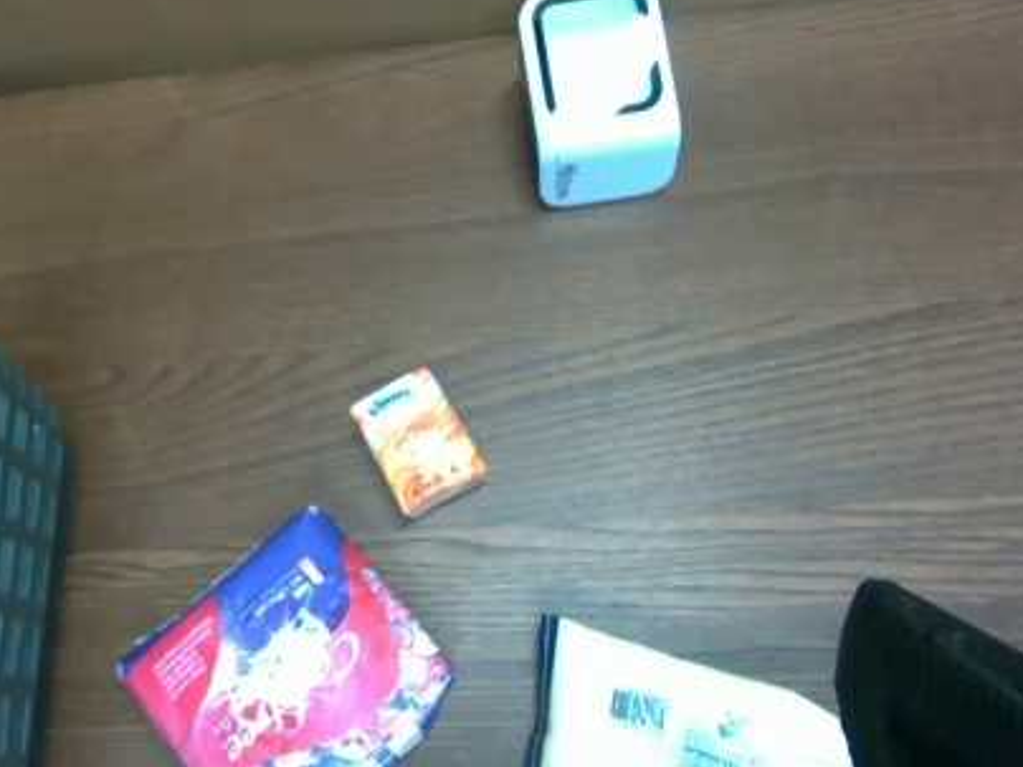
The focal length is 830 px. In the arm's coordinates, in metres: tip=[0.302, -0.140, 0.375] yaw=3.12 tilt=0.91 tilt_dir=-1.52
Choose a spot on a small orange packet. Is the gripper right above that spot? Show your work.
Small orange packet: pixel (408, 424)
Spot straight below the gripper: (455, 708)
Gap right in the image ≈ -0.022 m
Gap up in the image ≈ 0.151 m
Image right, in the arm's axes = (cos(yaw), sin(yaw)) = (cos(3.12), sin(3.12)) = (-1.000, 0.022)
Image up, in the arm's axes = (-sin(yaw), cos(yaw)) = (-0.022, -1.000)
Move = gap right · image right + gap up · image up = -0.022 · (-1.000, 0.022) + 0.151 · (-0.022, -1.000) = (0.019, -0.151) m
Goal = tip + move = (0.302, -0.140) + (0.019, -0.151) = (0.321, -0.291) m
Distance to move = √(0.019² + (-0.151)²) = 0.152 m
Lined up (within 0.02 m)? 0.152 ≥ 0.02, so no
